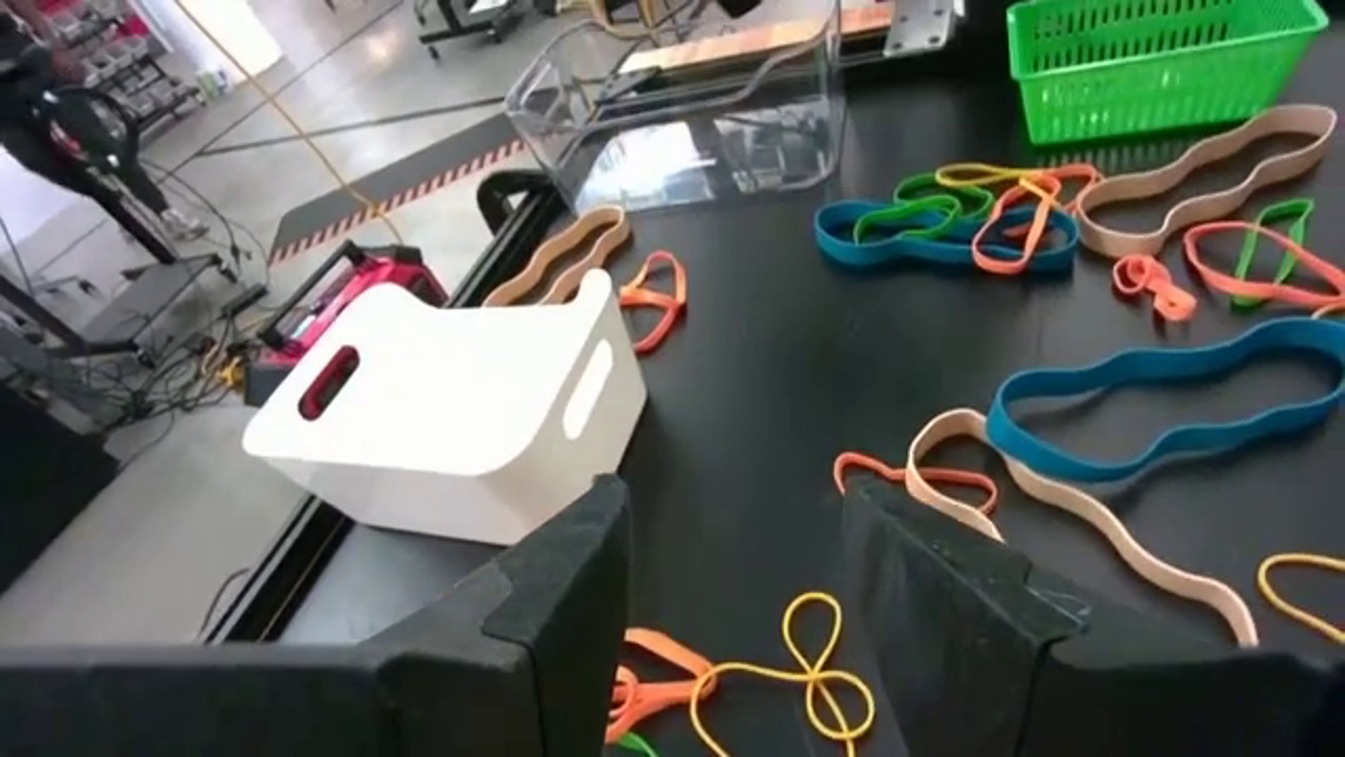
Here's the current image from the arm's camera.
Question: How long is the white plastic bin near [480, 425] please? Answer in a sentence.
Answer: In the real world, the longest dimension of the white plastic bin near [480, 425] is about 220 mm.

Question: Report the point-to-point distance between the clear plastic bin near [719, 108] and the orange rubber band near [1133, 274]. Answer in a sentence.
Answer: The distance of the clear plastic bin near [719, 108] from the orange rubber band near [1133, 274] is about 283 mm.

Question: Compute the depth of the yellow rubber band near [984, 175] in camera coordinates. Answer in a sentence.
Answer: The distance between the lens and the yellow rubber band near [984, 175] is 447 mm.

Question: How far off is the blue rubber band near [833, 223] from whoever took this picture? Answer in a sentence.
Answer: The estimated depth of the blue rubber band near [833, 223] from the camera is 458 mm.

